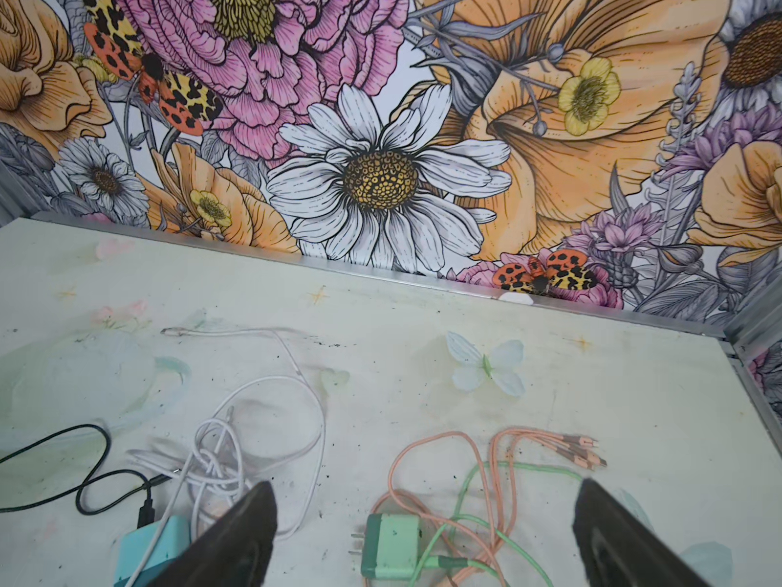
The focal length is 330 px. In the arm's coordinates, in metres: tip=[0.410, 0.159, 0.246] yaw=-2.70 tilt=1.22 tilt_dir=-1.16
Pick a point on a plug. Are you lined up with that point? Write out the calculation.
Plug: pixel (393, 539)
Where the gripper would land, going straight down: (407, 586)
Gap right in the picture ≈ -0.014 m
Gap up in the picture ≈ 0.025 m
Picture right, in the arm's axes = (cos(yaw), sin(yaw)) = (cos(-2.70), sin(-2.70)) = (-0.904, -0.427)
Picture up, in the arm's axes = (-sin(yaw), cos(yaw)) = (0.427, -0.904)
Move = gap right × picture right + gap up × picture up = -0.014 × (-0.904, -0.427) + 0.025 × (0.427, -0.904) = (0.023, -0.017) m
Goal = tip + move = (0.410, 0.159) + (0.023, -0.017) = (0.433, 0.142) m
Distance to move = √(0.023² + (-0.017)²) = 0.029 m
Lined up (within 0.02 m)? 0.029 ≥ 0.02, so no
